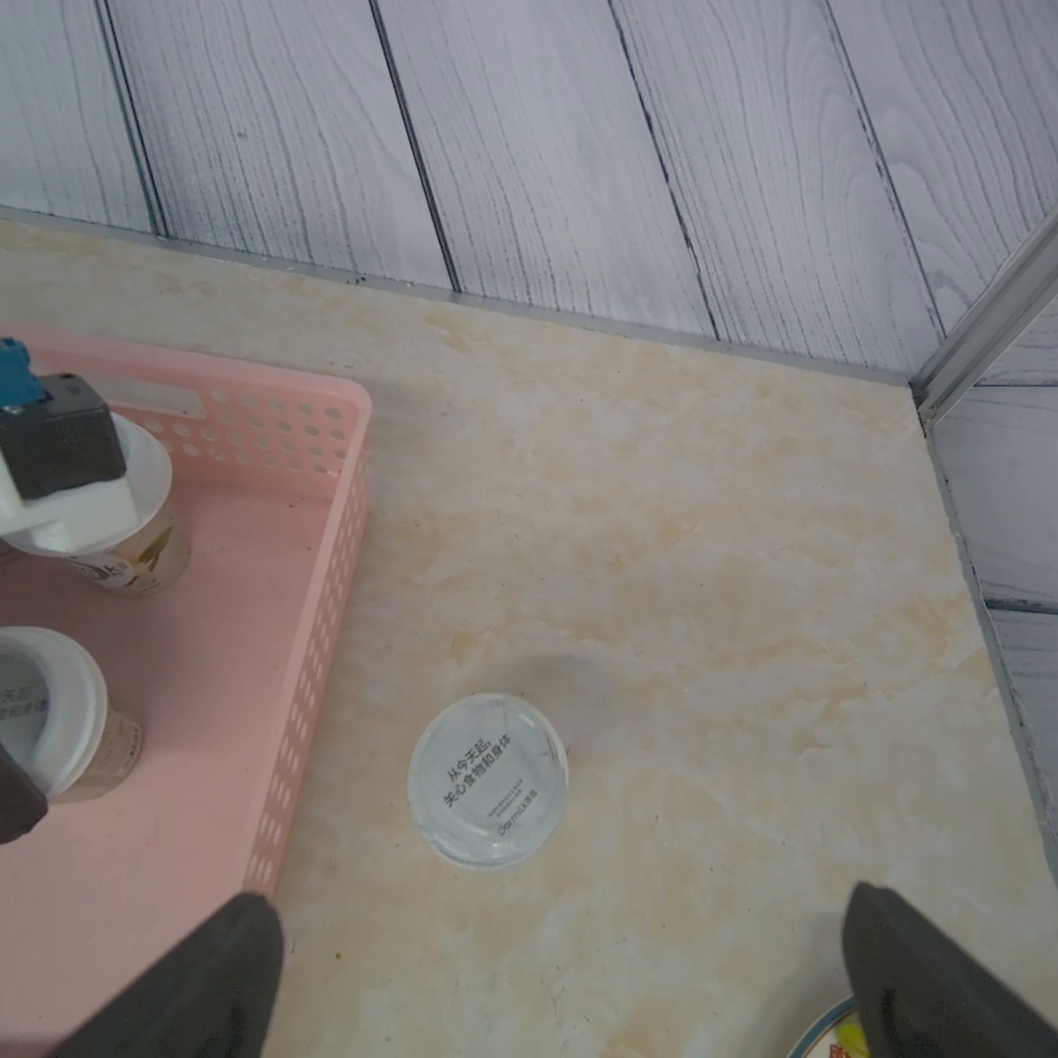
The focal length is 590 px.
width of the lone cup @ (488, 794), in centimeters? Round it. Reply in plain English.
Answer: Side to side, the width of the lone cup @ (488, 794) is about 7 centimeters.
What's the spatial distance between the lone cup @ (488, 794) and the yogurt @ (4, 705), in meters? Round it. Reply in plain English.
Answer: Taking depth into account, the lone cup @ (488, 794) and the yogurt @ (4, 705) are 0.19 meters apart.
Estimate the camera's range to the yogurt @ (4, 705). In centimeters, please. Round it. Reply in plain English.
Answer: The distance between the lens and the yogurt @ (4, 705) is 22 centimeters.
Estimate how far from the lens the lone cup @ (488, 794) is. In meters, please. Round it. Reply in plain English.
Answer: In this image, the depth of the lone cup @ (488, 794) is roughly 0.26 meters.
